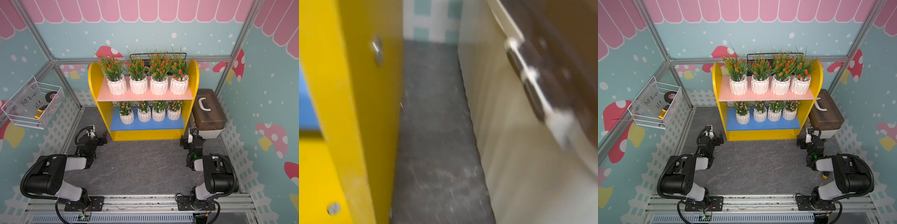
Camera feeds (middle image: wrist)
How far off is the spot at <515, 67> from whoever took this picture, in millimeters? 117
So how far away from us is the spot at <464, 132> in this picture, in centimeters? 26.8
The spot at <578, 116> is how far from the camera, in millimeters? 83
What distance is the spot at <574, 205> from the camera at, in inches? 3.7
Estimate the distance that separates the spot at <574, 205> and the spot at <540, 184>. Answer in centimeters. 2.0
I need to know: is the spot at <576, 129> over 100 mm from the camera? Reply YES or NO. NO
